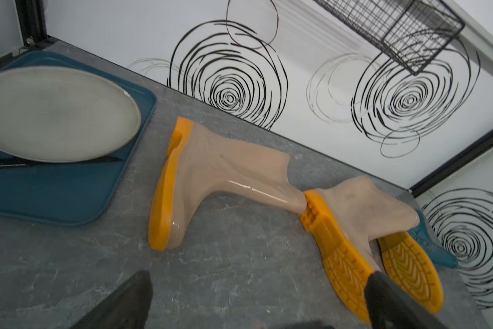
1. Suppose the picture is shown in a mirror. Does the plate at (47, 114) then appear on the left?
No
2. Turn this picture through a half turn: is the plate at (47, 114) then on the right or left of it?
Right
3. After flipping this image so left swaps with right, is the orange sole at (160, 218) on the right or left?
Right
